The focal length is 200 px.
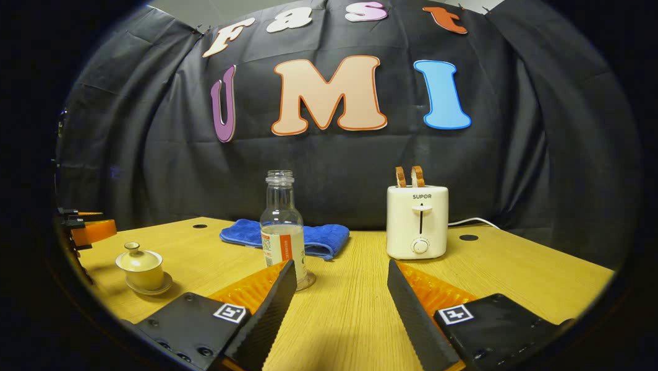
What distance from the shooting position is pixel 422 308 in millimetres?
75

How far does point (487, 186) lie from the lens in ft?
1.56

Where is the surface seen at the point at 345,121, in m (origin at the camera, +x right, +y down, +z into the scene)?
(0.047, -0.221, 0.569)

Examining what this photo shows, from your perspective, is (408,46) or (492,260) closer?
(492,260)

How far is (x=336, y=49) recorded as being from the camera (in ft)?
1.86

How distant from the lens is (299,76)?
59.5cm

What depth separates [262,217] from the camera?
259mm

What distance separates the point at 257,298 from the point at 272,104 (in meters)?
0.69

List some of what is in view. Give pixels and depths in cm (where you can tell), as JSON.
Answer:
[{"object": "wooden table", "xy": [527, 272]}, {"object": "black cloth wall", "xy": [508, 167], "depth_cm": 44.1}]

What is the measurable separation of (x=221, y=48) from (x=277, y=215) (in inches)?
46.11

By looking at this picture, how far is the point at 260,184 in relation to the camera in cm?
66.7

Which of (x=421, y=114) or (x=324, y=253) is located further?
(x=421, y=114)

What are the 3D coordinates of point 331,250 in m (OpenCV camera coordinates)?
(0.002, 0.152, 0.388)

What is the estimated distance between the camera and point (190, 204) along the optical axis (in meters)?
0.77

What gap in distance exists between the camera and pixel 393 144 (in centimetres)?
54.2

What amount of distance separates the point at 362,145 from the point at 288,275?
0.50 meters

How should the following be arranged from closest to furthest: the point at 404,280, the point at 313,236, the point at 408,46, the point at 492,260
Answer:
the point at 404,280 < the point at 492,260 < the point at 313,236 < the point at 408,46

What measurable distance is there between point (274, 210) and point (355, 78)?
1.775 ft
